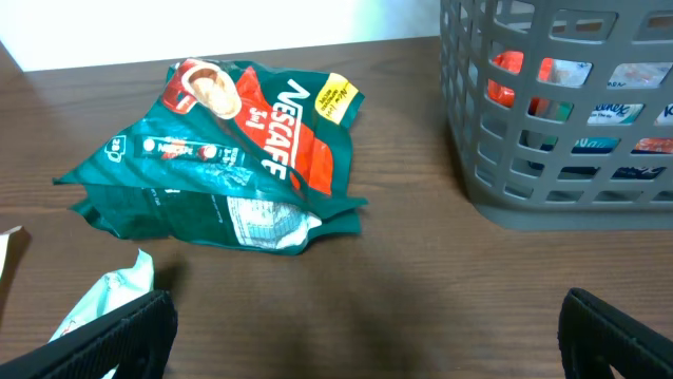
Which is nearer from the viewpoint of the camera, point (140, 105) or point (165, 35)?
point (140, 105)

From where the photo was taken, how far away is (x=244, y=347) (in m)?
0.229

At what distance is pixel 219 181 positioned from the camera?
9.21 inches

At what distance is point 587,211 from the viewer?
0.837ft

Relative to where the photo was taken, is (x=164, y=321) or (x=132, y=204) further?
(x=132, y=204)

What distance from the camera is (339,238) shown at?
28.8 cm

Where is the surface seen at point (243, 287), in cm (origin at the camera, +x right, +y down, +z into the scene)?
(-7.1, 7.5, 26.2)

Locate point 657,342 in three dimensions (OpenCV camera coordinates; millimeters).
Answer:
(58, 28, 61)

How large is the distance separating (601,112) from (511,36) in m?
0.066

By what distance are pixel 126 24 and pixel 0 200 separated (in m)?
0.343

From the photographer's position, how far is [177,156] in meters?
0.235

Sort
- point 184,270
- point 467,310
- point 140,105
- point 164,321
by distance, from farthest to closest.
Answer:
point 140,105 > point 184,270 > point 467,310 > point 164,321

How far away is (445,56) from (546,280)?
0.219 meters

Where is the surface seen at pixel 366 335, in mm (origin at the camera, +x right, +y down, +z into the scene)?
(20, 98, 229)

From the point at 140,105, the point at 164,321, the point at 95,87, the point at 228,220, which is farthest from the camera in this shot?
the point at 95,87

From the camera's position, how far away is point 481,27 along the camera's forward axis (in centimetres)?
19.3

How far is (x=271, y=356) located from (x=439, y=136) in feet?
0.901

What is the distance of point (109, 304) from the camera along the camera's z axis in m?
0.205

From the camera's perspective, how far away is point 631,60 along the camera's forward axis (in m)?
0.155

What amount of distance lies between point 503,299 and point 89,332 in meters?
0.242

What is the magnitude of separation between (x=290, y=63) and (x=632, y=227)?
18.50 inches

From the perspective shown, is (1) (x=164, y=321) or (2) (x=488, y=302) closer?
(1) (x=164, y=321)

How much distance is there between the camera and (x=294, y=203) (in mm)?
239
